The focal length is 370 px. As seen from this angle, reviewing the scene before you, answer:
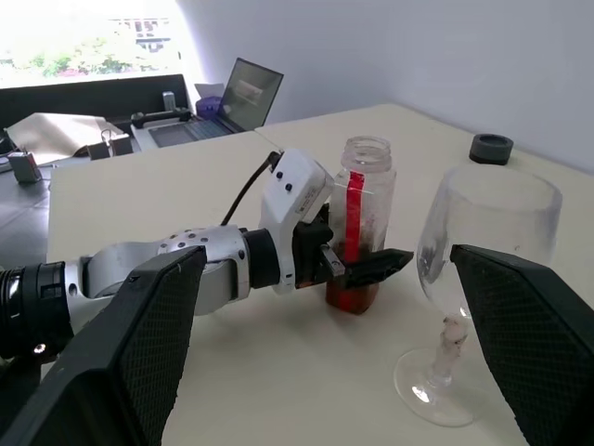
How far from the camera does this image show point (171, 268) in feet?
0.263

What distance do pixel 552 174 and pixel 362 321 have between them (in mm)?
447

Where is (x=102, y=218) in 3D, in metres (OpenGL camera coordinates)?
(-0.241, 0.007, -0.459)

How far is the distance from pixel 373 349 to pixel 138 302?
10.33 inches

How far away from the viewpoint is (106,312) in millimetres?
66

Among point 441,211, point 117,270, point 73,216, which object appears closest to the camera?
point 441,211

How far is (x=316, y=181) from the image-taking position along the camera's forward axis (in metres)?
0.238

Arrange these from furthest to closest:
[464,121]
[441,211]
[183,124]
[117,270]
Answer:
1. [183,124]
2. [464,121]
3. [117,270]
4. [441,211]

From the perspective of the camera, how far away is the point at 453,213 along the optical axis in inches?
6.98

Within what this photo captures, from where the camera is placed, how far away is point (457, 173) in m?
0.193

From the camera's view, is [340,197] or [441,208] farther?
[340,197]

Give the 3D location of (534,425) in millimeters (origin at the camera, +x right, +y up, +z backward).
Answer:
(47, -39, -70)

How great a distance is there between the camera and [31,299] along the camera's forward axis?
0.731 ft

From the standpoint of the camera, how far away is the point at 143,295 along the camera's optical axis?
0.069m

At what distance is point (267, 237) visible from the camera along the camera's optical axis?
27.0cm

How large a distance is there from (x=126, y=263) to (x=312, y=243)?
131 millimetres

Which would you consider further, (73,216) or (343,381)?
(73,216)

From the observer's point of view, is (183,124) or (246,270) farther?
(183,124)

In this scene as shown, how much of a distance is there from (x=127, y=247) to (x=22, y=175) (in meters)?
1.223

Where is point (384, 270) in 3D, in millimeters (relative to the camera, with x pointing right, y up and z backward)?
(72, -37, -289)

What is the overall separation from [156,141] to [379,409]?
83.1 cm

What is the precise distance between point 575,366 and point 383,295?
0.291m

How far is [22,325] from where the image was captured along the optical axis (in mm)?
221
